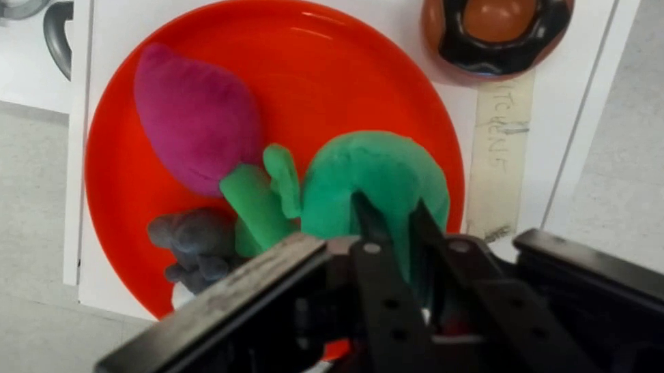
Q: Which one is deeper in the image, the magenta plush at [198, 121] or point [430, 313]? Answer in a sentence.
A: Between the magenta plush at [198, 121] and point [430, 313], the one that lies farther from the camera is the magenta plush at [198, 121].
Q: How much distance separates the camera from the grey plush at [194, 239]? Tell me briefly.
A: The grey plush at [194, 239] sits 22.8 cm from the camera.
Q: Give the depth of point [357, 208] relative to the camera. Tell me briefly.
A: Point [357, 208] lies at roughly 16.0 cm from the camera.
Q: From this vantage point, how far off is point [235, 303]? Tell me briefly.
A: Point [235, 303] appears at a camera distance of 10.4 cm.
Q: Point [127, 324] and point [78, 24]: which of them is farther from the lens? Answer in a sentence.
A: Between point [127, 324] and point [78, 24], the object deeper in the scene is point [127, 324].
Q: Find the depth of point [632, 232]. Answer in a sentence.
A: The estimated depth of point [632, 232] from the camera is 114.3 cm.
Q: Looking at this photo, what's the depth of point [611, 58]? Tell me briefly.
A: The camera sees point [611, 58] at a depth of 23.3 cm.
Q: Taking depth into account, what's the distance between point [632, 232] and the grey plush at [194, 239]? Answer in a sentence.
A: The direct distance between point [632, 232] and the grey plush at [194, 239] works out to 116.8 cm.
